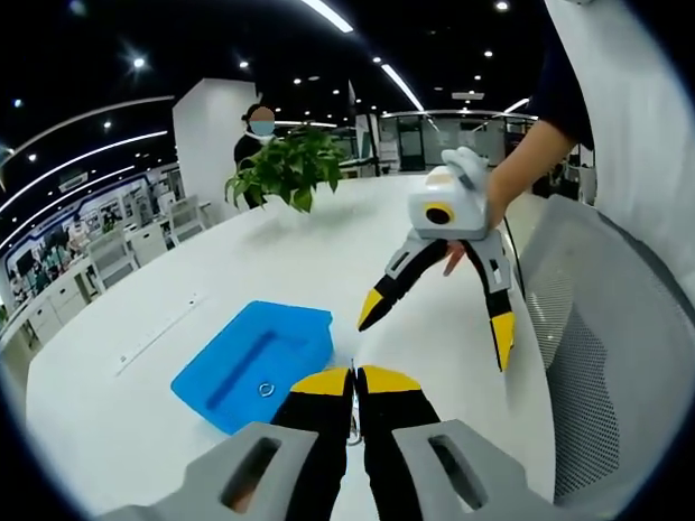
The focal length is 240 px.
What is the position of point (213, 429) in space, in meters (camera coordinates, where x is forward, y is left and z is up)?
(0.170, 0.142, -0.177)

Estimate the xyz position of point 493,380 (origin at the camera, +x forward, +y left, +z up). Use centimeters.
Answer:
(18.6, -15.0, -12.4)

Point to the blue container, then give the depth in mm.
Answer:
(231, 362), 245 mm

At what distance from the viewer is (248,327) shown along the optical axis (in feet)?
0.918

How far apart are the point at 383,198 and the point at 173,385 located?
39.35 inches

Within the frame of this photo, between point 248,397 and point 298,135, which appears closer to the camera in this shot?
point 248,397

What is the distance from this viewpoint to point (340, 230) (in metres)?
0.686

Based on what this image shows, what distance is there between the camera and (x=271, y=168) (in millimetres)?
641

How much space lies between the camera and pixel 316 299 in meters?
0.378

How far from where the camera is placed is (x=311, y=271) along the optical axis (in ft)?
1.539

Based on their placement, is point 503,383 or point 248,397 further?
point 248,397

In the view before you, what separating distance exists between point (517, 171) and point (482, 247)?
119 mm

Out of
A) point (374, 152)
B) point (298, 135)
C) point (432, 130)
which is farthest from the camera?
point (432, 130)

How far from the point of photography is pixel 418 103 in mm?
4708

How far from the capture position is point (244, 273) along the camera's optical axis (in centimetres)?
50.3

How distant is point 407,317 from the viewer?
12.12 inches

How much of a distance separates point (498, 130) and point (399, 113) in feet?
8.365

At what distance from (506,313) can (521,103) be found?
21.836ft
